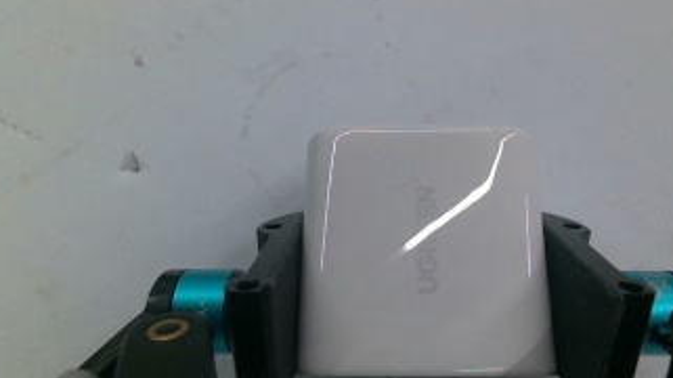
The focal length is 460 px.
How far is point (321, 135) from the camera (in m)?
0.08
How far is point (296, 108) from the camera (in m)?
0.12
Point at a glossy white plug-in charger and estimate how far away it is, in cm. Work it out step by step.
Pixel: (424, 305)
Opposite edges: (426, 131), (426, 374)
Apparent size = 374 - 131 = 243 px
True size ≈ 4.2 cm
Distance = focal length · true size / apparent size = 460 · 4.2 / 243 = 8.0 cm
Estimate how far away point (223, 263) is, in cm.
11.2
